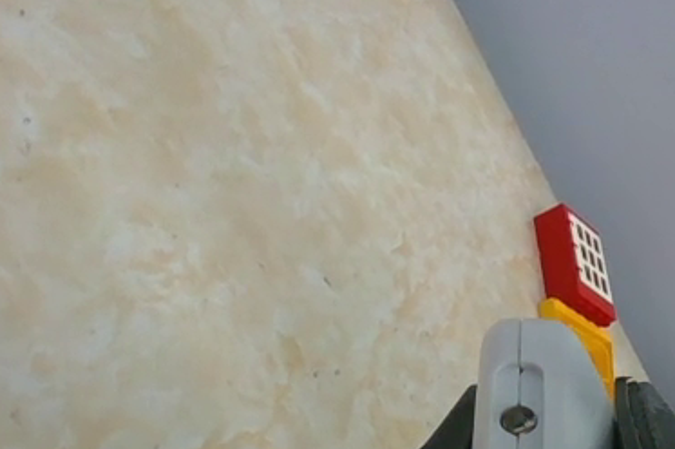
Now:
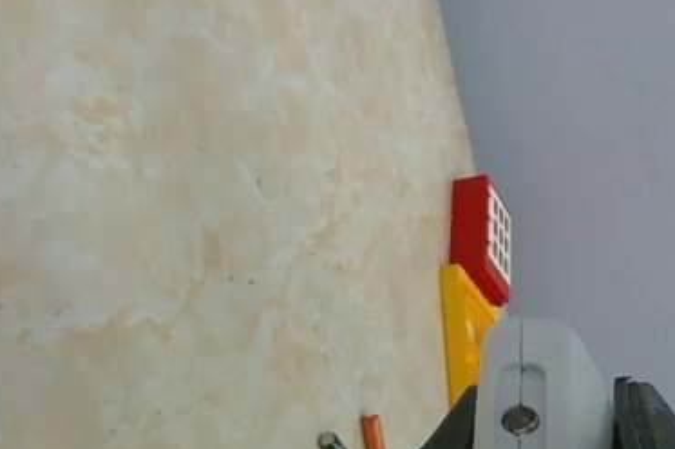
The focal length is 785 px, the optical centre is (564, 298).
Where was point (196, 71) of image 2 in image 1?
[243, 197]
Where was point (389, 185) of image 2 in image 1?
[464, 242]
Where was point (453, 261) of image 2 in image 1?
[548, 296]
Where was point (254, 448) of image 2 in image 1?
out of view
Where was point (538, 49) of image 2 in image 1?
[587, 67]
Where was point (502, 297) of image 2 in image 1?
[607, 317]
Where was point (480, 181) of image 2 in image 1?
[559, 211]
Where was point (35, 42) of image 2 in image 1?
[88, 220]
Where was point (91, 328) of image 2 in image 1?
out of view
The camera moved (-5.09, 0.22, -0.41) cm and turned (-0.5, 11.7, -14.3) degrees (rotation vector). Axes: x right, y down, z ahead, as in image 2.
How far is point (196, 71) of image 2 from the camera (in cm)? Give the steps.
Same point in image 1: (243, 197)
Lens distortion: small
Without the rotation = (243, 197) rotated by (0.5, -11.7, 14.3) degrees = (79, 72)
Parallax in x = 79 - 196 = -117 px
Pixels from centre = 79 - 564 = -485 px
Depth = (focal length · move right - pixels from centre · move ahead) / parallax = (785 · (-5.09) - (-485) · (-0.41)) / (-117) = (-3995.65 - 198.85) / (-117) = -4194.5 / (-117) = 35.9 cm
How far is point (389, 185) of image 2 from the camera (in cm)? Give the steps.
Same point in image 1: (464, 242)
Lens distortion: small
Without the rotation = (464, 242) rotated by (0.5, -11.7, 14.3) degrees = (315, 188)
Parallax in x = 315 - 389 = -74 px
Pixels from centre = 315 - 564 = -249 px
Depth = (focal length · move right - pixels from centre · move ahead) / parallax = (785 · (-5.09) - (-249) · (-0.41)) / (-74) = (-3995.65 - 102.09) / (-74) = -4097.74 / (-74) = 55.4 cm
